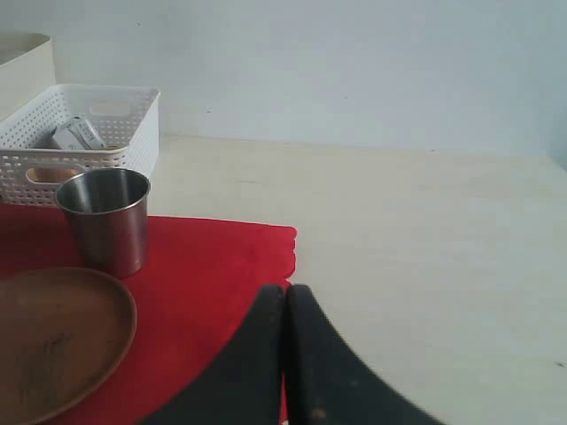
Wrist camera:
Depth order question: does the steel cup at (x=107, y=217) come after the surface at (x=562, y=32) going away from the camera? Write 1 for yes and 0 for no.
0
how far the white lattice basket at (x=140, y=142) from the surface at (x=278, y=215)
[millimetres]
around 180 millimetres
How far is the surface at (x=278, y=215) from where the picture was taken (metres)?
around 0.516 metres
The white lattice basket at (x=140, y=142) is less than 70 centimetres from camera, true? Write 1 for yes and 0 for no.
1
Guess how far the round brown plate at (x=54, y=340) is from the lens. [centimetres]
around 33.0 centimetres
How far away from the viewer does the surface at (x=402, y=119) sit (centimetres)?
around 67.0 centimetres
